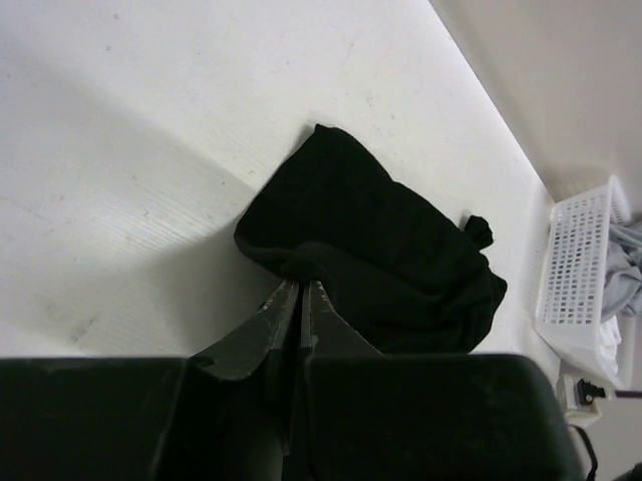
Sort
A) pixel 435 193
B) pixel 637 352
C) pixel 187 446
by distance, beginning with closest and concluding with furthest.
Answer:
pixel 187 446
pixel 435 193
pixel 637 352

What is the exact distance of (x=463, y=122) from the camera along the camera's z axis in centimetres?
56.0

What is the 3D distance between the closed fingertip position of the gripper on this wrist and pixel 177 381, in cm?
11.7

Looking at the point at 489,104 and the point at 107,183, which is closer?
the point at 107,183

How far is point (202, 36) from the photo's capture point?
303mm

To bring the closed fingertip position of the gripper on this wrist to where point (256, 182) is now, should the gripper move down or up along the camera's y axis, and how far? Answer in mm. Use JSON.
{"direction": "up", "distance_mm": 70}

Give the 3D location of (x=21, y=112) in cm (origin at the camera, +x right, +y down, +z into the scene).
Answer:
(-17.2, -7.9, 22.7)

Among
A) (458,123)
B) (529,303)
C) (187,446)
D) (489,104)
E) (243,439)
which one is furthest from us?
(529,303)

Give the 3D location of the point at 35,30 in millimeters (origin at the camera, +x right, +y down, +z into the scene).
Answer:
(-168, -130, 233)

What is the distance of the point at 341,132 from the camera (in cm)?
38.3

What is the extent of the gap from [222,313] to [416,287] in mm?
227

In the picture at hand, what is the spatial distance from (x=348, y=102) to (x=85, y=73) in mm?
244

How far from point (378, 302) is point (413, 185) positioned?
0.16m

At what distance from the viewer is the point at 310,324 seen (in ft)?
0.32

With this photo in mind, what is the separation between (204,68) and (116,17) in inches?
2.56

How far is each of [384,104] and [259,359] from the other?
42.3 centimetres

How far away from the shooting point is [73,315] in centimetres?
24.0

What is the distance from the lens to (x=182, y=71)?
29.2 cm

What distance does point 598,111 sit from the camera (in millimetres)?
608

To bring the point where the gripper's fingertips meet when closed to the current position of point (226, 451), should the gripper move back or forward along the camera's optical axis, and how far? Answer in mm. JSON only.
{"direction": "back", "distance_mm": 105}

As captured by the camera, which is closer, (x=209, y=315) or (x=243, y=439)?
(x=243, y=439)

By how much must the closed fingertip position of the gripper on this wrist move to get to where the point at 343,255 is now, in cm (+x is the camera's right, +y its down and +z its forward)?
(3.3, -0.8, 22.6)

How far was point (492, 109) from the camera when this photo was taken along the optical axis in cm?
62.0

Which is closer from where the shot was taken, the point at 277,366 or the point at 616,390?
the point at 277,366

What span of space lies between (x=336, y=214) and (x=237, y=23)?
185 mm

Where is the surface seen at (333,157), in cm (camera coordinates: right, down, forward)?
(1.9, -8.5, 37.7)

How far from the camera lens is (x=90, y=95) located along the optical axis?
0.824 ft
